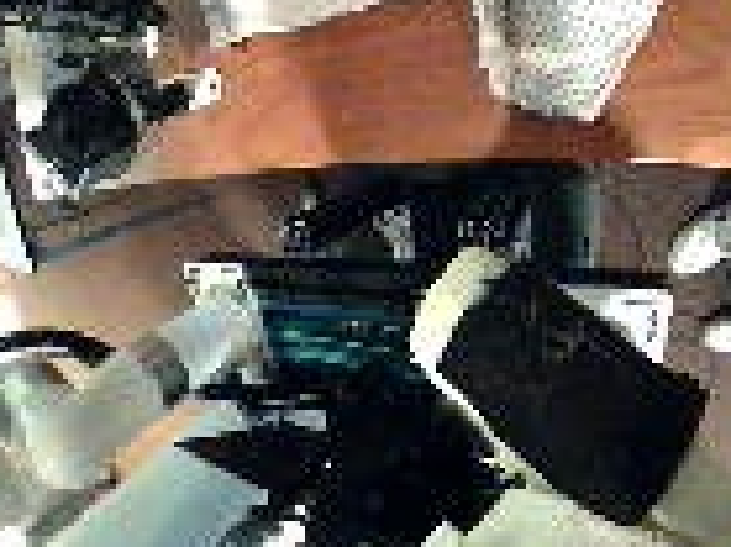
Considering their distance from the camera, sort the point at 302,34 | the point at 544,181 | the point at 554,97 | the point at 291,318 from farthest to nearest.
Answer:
1. the point at 544,181
2. the point at 291,318
3. the point at 302,34
4. the point at 554,97

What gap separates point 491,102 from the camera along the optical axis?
9.86 inches

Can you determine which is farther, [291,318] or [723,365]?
[723,365]

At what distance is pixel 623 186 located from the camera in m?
0.85

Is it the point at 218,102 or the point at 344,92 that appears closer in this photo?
the point at 344,92

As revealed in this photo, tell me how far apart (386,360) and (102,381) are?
32.1 centimetres

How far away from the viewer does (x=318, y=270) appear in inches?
17.89

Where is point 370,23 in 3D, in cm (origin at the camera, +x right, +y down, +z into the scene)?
(0.4, -18.6, 26.6)

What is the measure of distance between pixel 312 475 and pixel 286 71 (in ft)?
1.22

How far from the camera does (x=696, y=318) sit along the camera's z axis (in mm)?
855

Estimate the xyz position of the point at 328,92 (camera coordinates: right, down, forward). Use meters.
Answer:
(-0.030, -0.147, 0.305)

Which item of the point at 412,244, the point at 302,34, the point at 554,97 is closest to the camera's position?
the point at 554,97

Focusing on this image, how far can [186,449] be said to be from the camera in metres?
0.44

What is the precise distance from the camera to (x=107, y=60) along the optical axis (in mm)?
230

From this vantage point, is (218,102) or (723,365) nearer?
(218,102)

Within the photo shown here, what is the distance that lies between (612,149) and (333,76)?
0.21m

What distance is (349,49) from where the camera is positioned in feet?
0.93

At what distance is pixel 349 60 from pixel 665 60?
22.2cm

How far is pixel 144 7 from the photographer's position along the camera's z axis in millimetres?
209

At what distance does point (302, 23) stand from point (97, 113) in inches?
6.73

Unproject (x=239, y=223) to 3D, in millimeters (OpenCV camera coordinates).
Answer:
(-475, -187, 1454)

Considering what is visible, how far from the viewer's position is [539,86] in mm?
215

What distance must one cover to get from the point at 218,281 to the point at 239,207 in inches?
38.01
